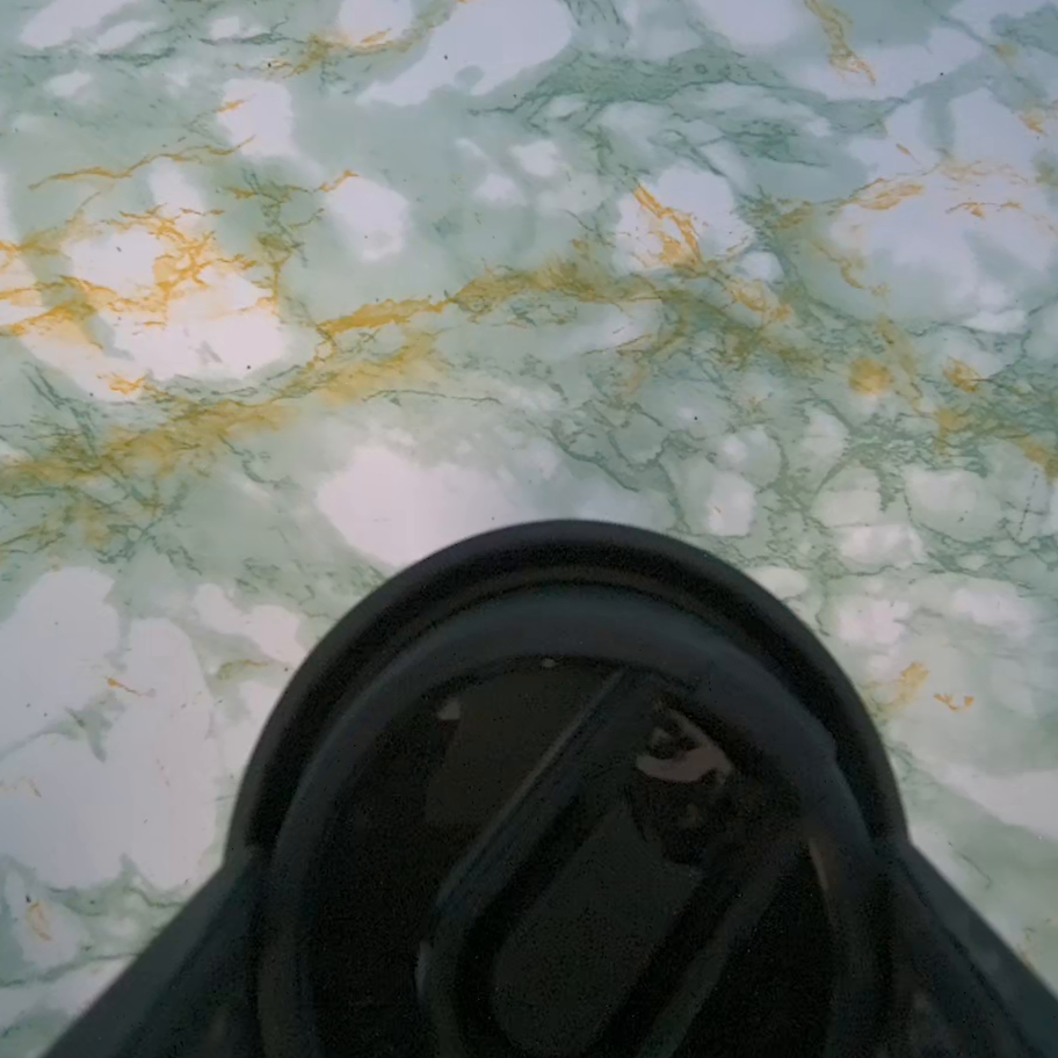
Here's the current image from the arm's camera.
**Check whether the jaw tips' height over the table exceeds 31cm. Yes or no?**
No.

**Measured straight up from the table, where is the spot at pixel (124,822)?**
0.0cm.

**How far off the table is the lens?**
27.1cm.

